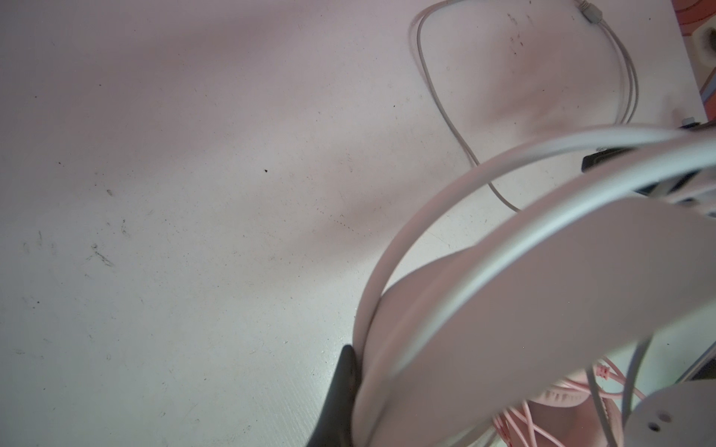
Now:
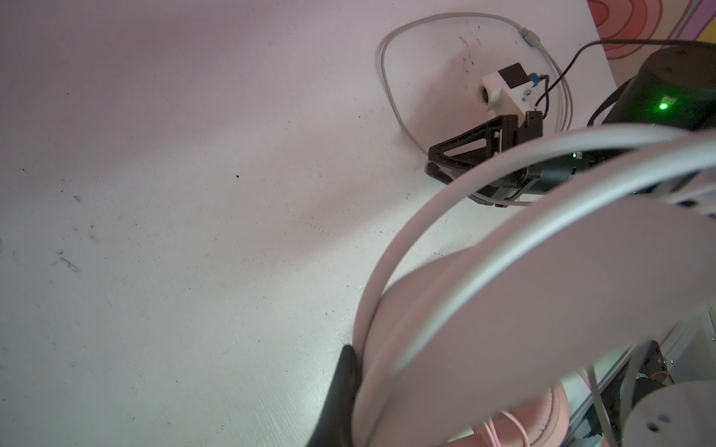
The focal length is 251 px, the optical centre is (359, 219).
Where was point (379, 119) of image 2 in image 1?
[416, 108]
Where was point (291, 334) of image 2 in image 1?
[318, 336]
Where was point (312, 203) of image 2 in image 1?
[342, 200]
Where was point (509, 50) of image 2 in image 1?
[565, 28]
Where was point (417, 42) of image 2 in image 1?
[460, 21]
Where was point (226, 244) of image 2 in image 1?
[254, 242]
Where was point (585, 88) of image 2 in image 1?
[652, 69]
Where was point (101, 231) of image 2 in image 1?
[132, 225]
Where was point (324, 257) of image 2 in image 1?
[354, 257]
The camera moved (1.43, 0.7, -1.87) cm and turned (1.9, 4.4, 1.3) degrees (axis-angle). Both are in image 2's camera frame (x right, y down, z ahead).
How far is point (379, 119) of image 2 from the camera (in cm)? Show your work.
Same point in image 1: (416, 108)
Lens distortion: small
With the camera's turn undone = (416, 108) rotated by (-1.9, -4.4, -1.3) degrees = (393, 118)
Disparity in x = 393 − 379 = 14 px
Pixels from centre = 393 − 359 = 34 px
Depth = (focal length × move right − pixels from centre × move ahead) ÷ disparity = (251 × 1.43 − 34 × (-1.87)) ÷ 14 = (358.93 − (-63.58)) ÷ 14 = 422.51 ÷ 14 = 30.2 cm
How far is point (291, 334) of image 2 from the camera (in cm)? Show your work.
Same point in image 1: (318, 336)
Lens distortion: small, but non-square pixels can throw off triangulation
Depth by eye ≈ 26.5 cm
